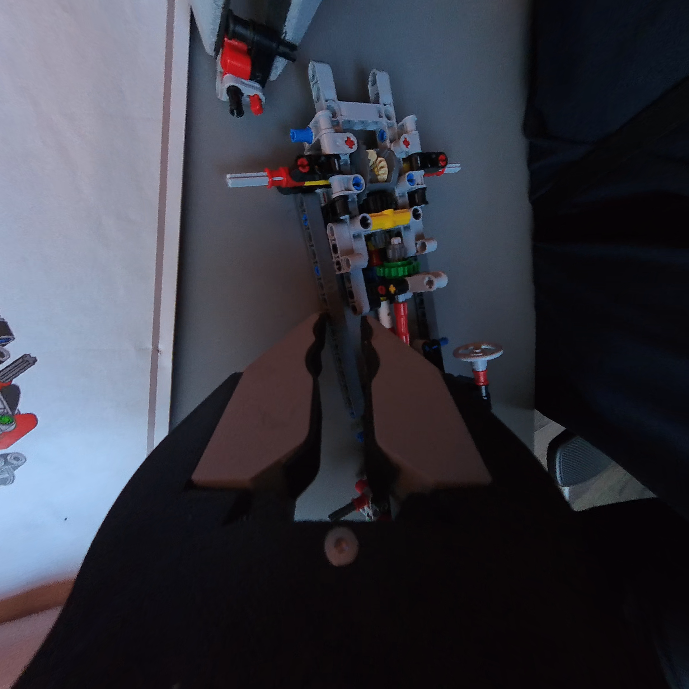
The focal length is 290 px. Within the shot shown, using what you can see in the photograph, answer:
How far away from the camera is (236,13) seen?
119 mm

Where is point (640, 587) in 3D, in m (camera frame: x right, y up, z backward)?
(0.194, -0.159, -0.190)

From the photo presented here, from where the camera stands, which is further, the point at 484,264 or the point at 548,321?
the point at 548,321

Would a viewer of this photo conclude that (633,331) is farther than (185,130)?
Yes

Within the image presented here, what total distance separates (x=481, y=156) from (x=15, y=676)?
1.070 ft

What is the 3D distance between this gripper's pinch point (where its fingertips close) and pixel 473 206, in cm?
13.3

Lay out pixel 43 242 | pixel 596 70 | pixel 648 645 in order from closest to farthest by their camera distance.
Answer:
pixel 43 242 < pixel 596 70 < pixel 648 645

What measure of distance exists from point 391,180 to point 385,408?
0.353 ft

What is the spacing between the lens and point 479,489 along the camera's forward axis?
62 mm

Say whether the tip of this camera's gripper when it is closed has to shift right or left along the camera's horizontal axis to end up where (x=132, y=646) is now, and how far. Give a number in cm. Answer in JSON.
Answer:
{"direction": "left", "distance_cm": 2.9}

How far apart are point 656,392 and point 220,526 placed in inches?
9.15

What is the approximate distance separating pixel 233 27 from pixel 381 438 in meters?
0.141

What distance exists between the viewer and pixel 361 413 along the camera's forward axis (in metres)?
0.169

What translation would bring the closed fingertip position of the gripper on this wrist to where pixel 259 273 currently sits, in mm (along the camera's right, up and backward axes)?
(-40, 18, 16)

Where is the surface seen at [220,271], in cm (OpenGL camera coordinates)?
(-5.5, 3.2, -12.8)

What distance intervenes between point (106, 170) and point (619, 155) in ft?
0.814

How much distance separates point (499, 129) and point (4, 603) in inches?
13.89

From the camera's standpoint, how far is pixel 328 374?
0.161 meters

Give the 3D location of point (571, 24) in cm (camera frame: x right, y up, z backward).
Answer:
(12.8, 18.0, -16.3)

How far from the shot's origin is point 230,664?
0.038 m

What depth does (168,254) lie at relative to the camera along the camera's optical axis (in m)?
0.115

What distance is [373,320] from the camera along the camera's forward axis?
0.407 feet

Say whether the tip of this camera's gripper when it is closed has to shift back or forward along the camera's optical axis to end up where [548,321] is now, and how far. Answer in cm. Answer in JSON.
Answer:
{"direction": "forward", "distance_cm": 9.0}

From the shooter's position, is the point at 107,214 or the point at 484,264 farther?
the point at 484,264

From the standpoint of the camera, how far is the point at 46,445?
0.103 meters

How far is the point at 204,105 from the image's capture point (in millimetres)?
118

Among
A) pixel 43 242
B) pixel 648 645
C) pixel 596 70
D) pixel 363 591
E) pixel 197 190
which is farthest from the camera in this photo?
pixel 648 645
